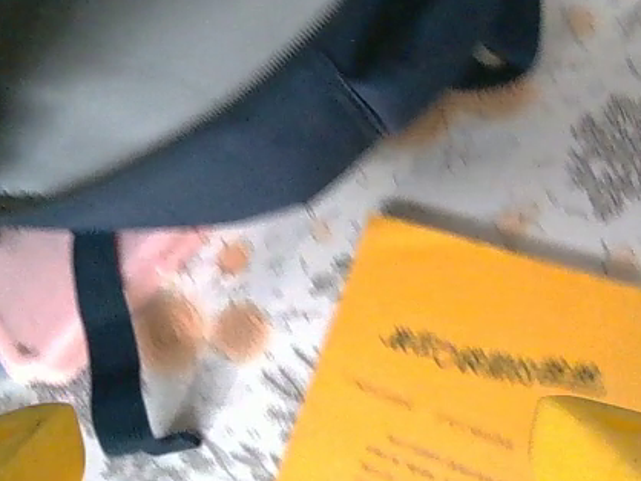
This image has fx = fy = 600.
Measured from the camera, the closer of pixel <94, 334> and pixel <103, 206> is pixel <103, 206>.
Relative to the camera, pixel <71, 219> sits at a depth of 0.25 metres.
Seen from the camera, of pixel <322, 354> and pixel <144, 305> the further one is pixel <144, 305>.
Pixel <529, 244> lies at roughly 0.27 metres from the camera.
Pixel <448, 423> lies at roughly 0.25 metres from the camera.
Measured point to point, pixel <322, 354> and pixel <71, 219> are 0.12 metres apart.
